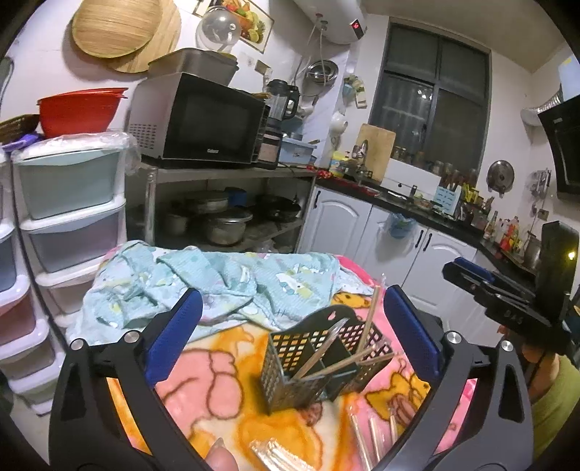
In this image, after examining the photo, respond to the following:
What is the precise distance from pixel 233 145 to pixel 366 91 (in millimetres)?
1637

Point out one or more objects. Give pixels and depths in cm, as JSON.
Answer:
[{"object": "cartoon blanket", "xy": [203, 377], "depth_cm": 27.5}, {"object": "dark utensil basket", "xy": [290, 370], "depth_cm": 31.2}]

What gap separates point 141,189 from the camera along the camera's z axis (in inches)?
31.78

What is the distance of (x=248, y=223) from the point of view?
4.193 ft

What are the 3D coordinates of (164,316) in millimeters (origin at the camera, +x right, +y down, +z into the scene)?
(-54, 37, 80)

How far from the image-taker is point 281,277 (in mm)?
548

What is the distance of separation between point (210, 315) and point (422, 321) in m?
0.382

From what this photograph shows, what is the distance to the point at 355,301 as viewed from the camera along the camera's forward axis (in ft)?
1.874

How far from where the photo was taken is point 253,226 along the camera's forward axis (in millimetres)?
1257

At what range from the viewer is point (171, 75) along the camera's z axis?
0.458 metres

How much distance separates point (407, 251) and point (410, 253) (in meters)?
0.027

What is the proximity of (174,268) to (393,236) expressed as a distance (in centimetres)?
124.1

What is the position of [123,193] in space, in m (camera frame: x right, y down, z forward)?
(-0.478, -0.107, 0.508)

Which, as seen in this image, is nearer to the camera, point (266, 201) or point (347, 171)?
point (266, 201)

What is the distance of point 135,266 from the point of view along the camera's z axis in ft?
1.402

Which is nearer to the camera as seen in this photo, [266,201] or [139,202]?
[139,202]

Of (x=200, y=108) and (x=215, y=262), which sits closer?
(x=215, y=262)

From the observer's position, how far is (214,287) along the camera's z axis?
1.368ft
